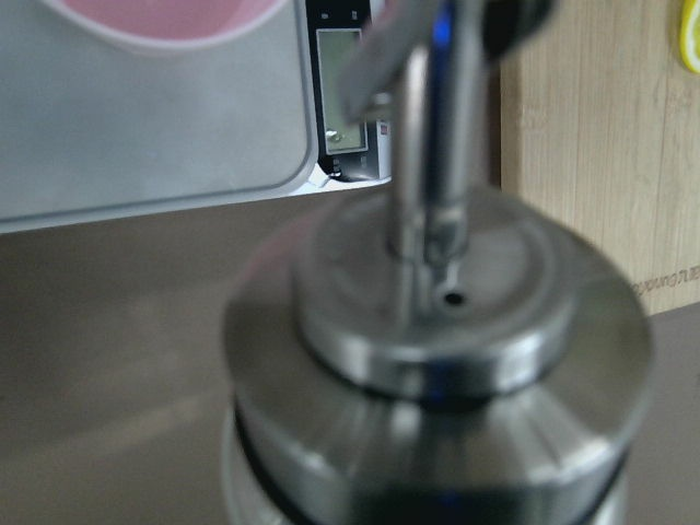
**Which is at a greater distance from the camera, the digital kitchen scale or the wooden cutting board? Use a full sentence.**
From the camera's viewpoint, the farther of the digital kitchen scale and the wooden cutting board is the wooden cutting board.

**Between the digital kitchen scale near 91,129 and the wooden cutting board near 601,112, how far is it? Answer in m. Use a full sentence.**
The 3D distance between the wooden cutting board near 601,112 and the digital kitchen scale near 91,129 comes to 0.266 metres.

